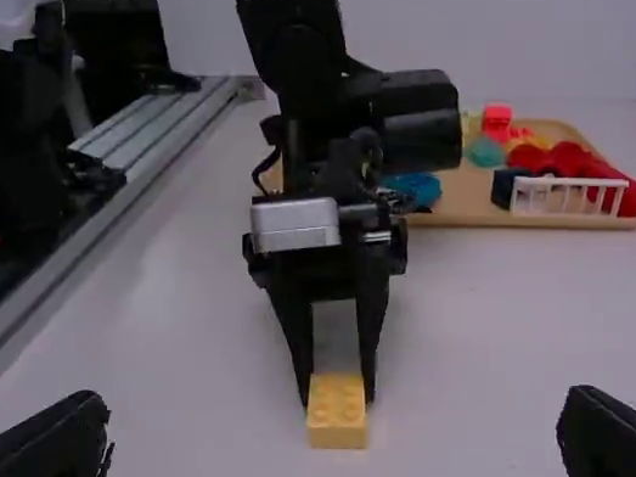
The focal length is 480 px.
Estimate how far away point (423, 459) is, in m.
0.256
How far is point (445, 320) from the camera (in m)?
0.346
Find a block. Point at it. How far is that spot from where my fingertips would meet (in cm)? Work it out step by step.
Where the fingertips would meet: pixel (335, 415), depth ≈ 9.5 cm
Block: pixel (337, 424), depth ≈ 25.7 cm
Forward = object depth − fingertip depth = 25.7 − 9.5 = 16.2 cm
Right of the fingertips ≈ 0.2 cm
Down from the fingertips ≈ 6.4 cm
Total distance = √(forward² + right² + down²) = √(16.2² + 0.2² + 6.4²) = 17.4 cm
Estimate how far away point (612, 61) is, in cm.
72.0
